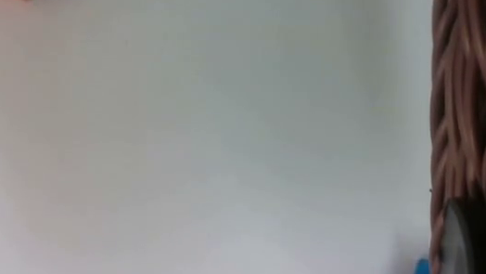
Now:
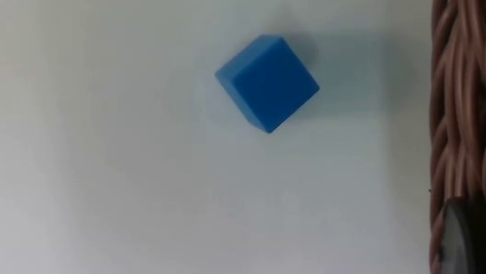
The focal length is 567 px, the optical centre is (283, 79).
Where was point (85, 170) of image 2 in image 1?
out of view
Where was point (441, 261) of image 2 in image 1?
on the gripper
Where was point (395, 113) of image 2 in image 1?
out of view
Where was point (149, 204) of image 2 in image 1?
out of view
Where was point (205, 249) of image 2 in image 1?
out of view
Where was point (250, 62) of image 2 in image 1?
out of view
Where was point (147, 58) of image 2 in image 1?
out of view
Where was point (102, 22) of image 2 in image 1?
out of view
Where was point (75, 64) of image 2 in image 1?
out of view
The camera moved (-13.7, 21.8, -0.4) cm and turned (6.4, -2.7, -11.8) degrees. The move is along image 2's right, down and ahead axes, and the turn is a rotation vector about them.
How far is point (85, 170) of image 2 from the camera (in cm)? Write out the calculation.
In image 1: out of view, so can't triangulate
Estimated depth ≈ 24.4 cm
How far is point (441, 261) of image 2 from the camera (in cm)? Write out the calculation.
In image 1: it moves with the camera, so can't triangulate
Estimated depth ≈ 11.2 cm
